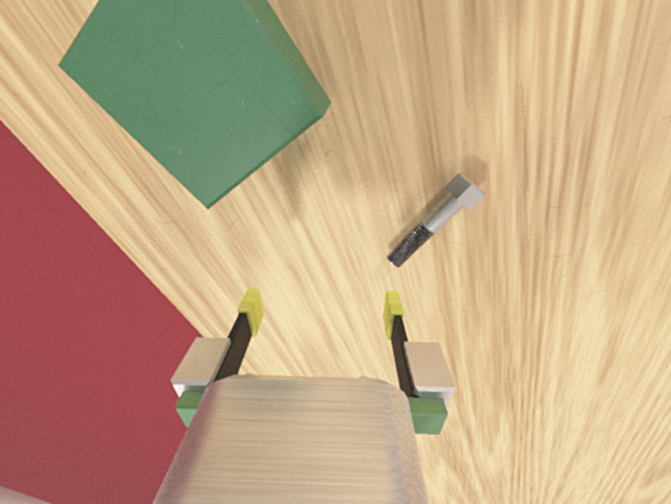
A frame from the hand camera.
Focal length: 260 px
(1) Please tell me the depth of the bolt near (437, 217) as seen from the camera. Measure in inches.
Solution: About 6.0 inches.
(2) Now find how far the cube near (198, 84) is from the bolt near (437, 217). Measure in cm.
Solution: Roughly 12.7 centimeters in a straight line.
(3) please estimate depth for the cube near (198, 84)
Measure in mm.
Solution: Maybe 81 millimeters.
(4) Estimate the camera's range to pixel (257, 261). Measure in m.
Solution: Approximately 0.191 meters.
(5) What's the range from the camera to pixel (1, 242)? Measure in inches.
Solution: 39.0 inches from the camera.
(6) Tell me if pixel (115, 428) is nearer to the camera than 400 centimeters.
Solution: Yes.
